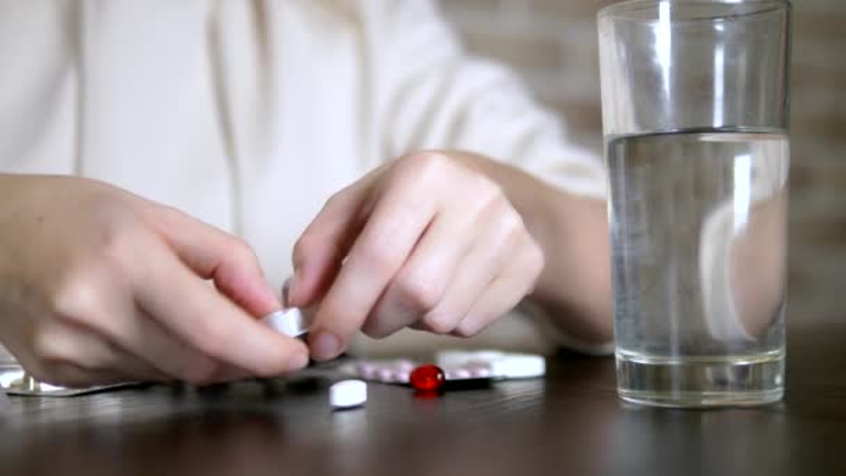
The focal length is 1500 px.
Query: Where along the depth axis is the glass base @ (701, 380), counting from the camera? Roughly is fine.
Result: Somewhere near 527 mm.
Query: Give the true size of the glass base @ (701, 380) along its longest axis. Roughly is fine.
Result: 59 mm end to end.
